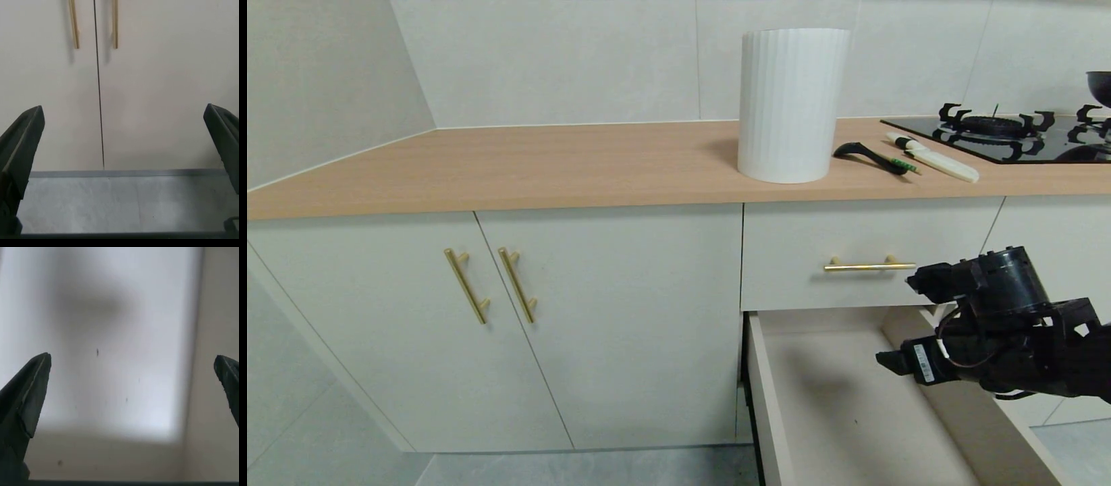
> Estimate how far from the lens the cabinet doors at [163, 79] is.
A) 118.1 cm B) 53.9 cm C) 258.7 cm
B
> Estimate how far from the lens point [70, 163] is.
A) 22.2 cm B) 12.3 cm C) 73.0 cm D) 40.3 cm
C
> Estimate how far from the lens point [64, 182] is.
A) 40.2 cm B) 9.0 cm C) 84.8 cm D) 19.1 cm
C
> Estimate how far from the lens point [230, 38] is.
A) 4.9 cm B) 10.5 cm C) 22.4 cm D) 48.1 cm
D
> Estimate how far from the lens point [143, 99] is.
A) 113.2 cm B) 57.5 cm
B
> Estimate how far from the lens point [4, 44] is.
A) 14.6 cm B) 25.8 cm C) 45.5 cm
C
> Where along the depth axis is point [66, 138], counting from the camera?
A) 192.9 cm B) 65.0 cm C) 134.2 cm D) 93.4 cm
B
